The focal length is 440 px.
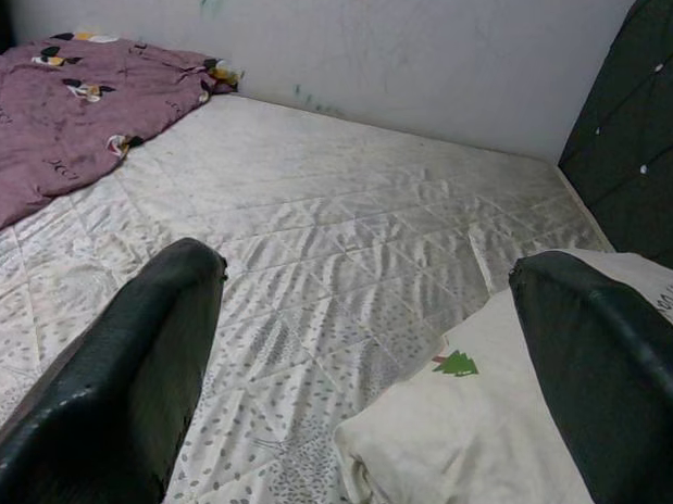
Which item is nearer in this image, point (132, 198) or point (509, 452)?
point (509, 452)

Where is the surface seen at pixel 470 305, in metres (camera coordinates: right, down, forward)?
(0.222, 0.090, 0.741)

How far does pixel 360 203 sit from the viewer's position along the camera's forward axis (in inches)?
37.80

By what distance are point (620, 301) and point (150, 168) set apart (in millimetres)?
990

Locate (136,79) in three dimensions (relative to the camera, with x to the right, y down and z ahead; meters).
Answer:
(-0.579, -0.498, 1.270)

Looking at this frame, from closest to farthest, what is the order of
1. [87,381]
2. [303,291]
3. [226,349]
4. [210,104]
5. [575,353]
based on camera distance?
1. [87,381]
2. [575,353]
3. [226,349]
4. [303,291]
5. [210,104]

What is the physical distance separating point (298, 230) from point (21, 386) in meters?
0.477

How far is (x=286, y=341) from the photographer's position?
60.6 cm

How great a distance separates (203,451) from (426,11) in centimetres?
122.5

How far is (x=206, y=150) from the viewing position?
1057 millimetres

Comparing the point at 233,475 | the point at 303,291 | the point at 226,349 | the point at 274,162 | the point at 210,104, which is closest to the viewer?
the point at 233,475

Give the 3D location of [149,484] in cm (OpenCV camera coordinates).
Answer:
(-2.9, 3.6, 7.0)

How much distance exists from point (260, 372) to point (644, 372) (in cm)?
53.1

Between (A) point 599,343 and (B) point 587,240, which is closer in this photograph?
(A) point 599,343

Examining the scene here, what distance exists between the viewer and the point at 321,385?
55.8cm

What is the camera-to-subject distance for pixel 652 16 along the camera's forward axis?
100.7 centimetres

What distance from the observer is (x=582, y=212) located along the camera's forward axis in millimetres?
1089

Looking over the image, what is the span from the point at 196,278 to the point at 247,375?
49.8cm

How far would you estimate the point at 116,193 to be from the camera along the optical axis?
0.842 m

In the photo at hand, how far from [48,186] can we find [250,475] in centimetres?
65.5

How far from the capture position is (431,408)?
0.412 meters

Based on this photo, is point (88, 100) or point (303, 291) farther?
point (88, 100)

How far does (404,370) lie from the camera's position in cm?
60.1
